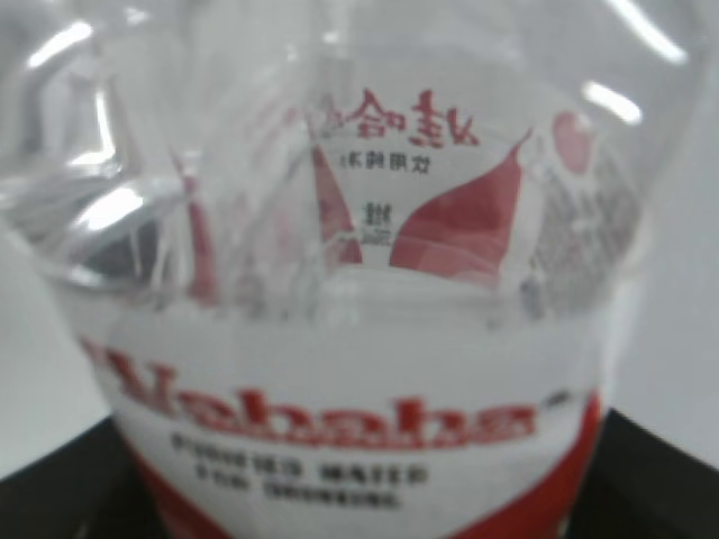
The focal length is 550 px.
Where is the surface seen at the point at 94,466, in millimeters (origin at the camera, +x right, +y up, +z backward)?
(-32, -26, -67)

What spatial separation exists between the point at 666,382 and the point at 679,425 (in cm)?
2.4

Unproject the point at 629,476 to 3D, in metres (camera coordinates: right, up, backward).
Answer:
(0.032, -0.027, -0.066)

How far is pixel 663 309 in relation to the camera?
0.328 metres

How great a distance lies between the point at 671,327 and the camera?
327 mm

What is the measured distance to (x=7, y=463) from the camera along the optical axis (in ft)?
0.916

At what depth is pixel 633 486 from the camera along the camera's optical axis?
2.54 inches

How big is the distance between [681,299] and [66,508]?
1.148 ft

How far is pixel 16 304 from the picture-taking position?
0.938 ft

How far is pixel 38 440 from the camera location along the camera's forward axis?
285 mm

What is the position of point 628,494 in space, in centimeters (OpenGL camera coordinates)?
(3.0, -2.8, -6.3)

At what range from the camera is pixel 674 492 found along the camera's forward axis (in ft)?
0.207

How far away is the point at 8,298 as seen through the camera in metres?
0.284

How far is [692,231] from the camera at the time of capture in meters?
0.340
